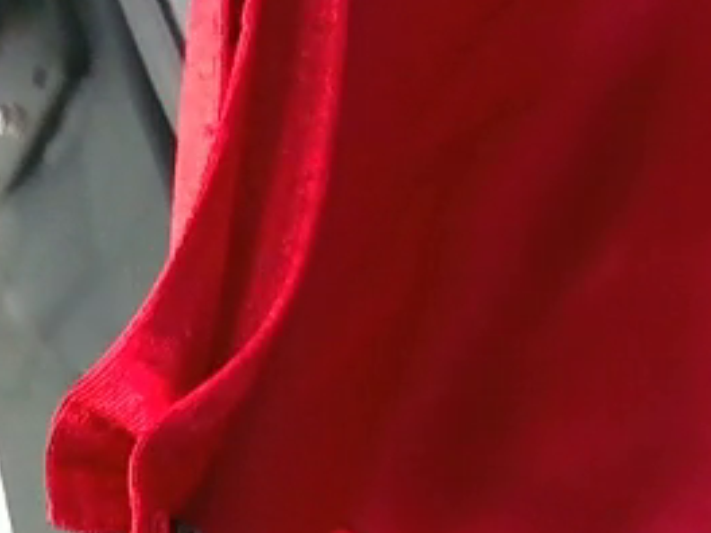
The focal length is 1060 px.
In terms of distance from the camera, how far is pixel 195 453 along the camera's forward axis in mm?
130

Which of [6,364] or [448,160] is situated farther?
[6,364]

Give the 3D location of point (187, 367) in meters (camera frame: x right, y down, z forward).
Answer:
(-0.020, 0.012, 0.127)

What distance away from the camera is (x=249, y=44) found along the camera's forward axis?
12.2 cm

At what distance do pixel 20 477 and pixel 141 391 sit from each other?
189 millimetres

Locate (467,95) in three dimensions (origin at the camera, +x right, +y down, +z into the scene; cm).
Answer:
(1.4, -2.2, 15.0)

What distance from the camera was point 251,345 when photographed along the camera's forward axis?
128 millimetres

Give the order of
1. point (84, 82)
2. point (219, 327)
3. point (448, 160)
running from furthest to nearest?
point (84, 82) → point (448, 160) → point (219, 327)

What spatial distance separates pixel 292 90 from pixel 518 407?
0.06 m

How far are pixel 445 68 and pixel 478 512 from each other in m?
0.06

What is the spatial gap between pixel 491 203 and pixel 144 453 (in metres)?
0.06

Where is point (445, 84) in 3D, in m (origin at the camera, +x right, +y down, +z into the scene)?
(0.011, -0.023, 0.147)

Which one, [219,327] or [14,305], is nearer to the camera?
[219,327]

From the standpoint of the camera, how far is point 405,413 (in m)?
0.16

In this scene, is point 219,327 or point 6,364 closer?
point 219,327

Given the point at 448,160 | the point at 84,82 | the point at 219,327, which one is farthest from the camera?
the point at 84,82

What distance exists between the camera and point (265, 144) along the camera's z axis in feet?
0.41

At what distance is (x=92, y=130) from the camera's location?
0.949 feet

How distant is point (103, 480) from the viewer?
5.12 inches

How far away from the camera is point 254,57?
0.404ft

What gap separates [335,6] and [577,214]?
0.164ft

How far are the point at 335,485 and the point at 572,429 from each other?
34 millimetres

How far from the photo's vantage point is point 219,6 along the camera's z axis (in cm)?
12.8
